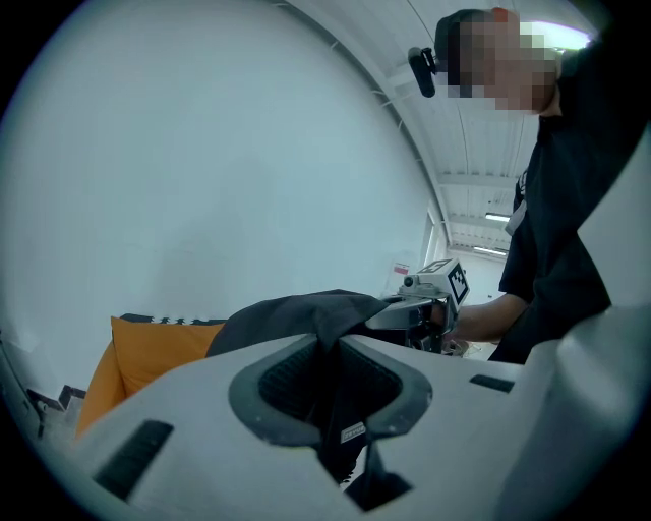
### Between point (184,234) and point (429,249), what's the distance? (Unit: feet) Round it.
15 ft

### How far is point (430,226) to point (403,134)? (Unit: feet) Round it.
9 ft

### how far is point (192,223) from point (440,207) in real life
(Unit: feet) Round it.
13 ft

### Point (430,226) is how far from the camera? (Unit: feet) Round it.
11 ft

